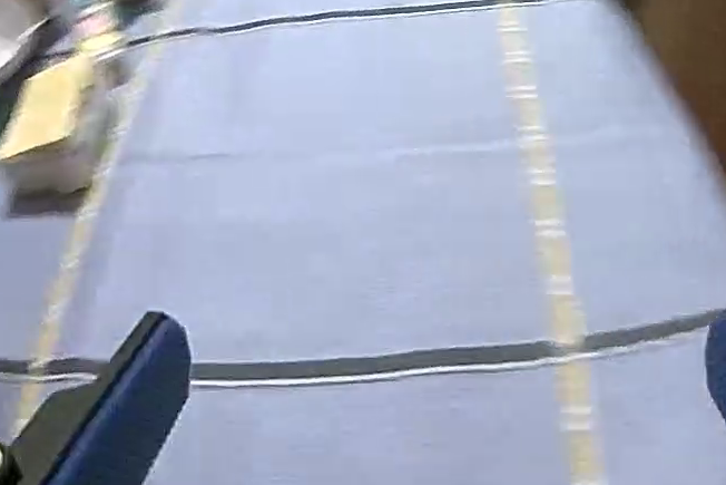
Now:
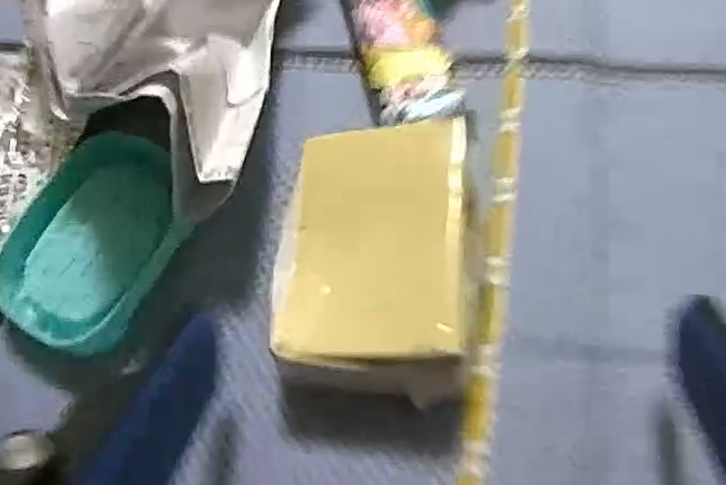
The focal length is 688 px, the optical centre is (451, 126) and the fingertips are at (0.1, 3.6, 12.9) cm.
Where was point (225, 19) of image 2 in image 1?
[4, 31]
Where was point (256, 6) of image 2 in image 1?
[23, 28]
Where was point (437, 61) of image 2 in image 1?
[113, 39]
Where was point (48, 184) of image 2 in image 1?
out of view
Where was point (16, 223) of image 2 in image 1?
out of view
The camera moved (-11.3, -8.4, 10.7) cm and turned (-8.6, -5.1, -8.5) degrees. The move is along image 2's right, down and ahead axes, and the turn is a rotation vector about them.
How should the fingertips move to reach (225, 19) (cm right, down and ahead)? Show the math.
In image 1: (4, 31)
Lens distortion: too large to triangulate
Estimated depth: about 15.6 cm
Right of the camera: about -5.4 cm
Down from the camera: about -2.6 cm
Offset = (right, down, depth) - fingertips = (-5.4, -2.6, 15.6) - (0.1, 3.6, 12.9) = (-5.5, -6.2, 2.7) cm
Between the fingers? no
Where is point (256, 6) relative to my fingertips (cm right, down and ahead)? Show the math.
In image 1: (23, 28)
Lens distortion: too large to triangulate
Estimated depth: about 16.8 cm
Right of the camera: about -5.0 cm
Down from the camera: about -3.1 cm
Offset = (right, down, depth) - fingertips = (-5.0, -3.1, 16.8) - (0.1, 3.6, 12.9) = (-5.1, -6.7, 3.9) cm
Between the fingers? no
